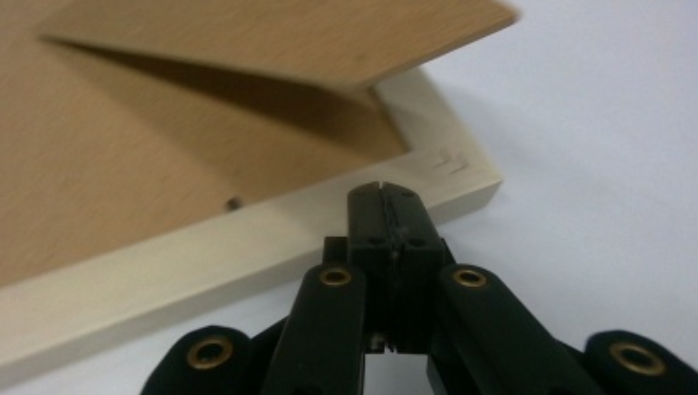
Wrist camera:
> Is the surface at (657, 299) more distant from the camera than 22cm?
no
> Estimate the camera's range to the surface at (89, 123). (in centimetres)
14.5cm
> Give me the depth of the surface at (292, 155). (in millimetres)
134mm
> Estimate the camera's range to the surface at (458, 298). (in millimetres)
67mm
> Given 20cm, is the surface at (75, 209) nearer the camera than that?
yes
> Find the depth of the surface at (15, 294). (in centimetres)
8.9cm
